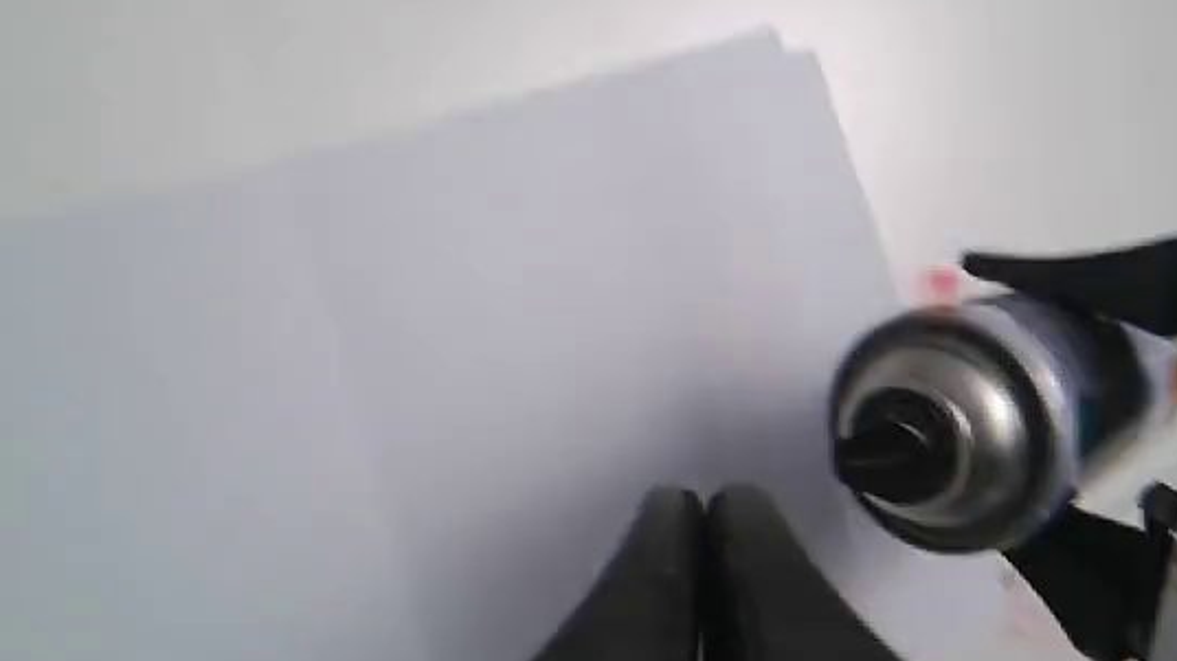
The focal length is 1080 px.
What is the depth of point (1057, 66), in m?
0.481
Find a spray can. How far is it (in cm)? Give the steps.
Location: (978, 411)
Edge pixels: (922, 310), (1076, 491)
Size in pixels = sqrt((1076 - 922)^2 + (491 - 310)^2) = 238 px
Actual size: about 4.6 cm
Depth = focal length * actual size / size in pixels = 1080 * 4.6 / 238 = 20.9 cm
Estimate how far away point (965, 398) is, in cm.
20.9
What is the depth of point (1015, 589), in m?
0.418
